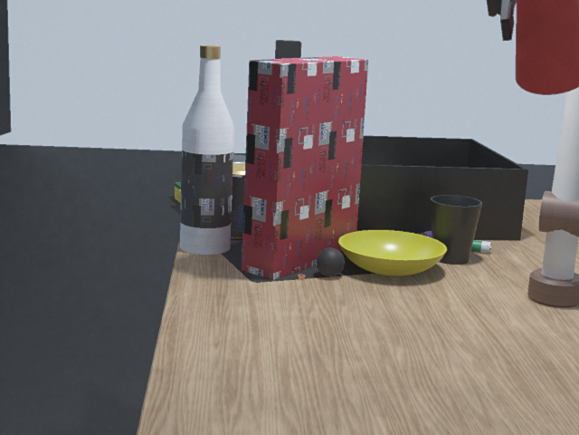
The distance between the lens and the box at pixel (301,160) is 124 cm.
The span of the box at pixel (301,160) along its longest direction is 30 cm.
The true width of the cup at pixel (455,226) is 6 cm.
